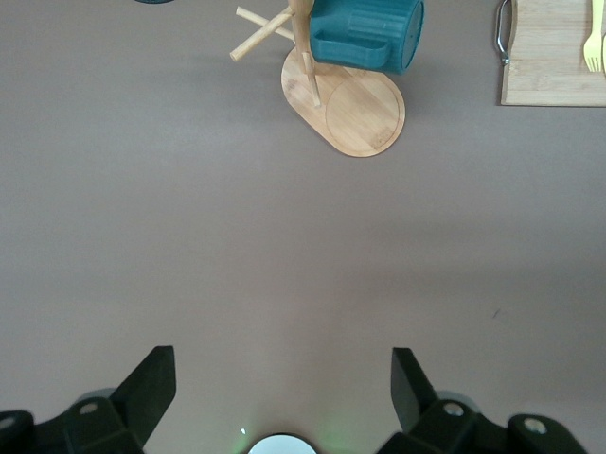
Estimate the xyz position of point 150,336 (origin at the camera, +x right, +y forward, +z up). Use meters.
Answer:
(-0.288, 0.673, -0.194)

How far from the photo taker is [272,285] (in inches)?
25.70

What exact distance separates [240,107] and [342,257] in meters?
0.307

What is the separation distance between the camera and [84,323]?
2.204ft

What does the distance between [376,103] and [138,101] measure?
393mm

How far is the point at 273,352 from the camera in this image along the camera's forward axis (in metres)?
0.673

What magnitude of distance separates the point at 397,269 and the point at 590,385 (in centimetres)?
42.4

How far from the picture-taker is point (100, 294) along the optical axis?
0.662m

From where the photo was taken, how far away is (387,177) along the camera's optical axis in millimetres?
619

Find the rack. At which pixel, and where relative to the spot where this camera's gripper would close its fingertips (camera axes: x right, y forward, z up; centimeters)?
[360, 113], offset (9.8, 43.0, 25.2)

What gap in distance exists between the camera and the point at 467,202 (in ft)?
2.042

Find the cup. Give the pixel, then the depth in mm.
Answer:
(369, 32), 346 mm

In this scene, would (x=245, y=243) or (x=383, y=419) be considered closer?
(x=245, y=243)

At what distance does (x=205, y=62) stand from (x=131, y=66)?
0.124 metres

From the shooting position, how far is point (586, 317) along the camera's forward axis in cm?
65.0

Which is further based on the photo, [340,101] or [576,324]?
[576,324]

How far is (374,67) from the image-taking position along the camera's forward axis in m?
0.354

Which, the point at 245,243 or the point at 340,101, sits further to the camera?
the point at 245,243

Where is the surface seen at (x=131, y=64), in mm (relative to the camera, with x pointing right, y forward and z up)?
(-288, 598, 274)
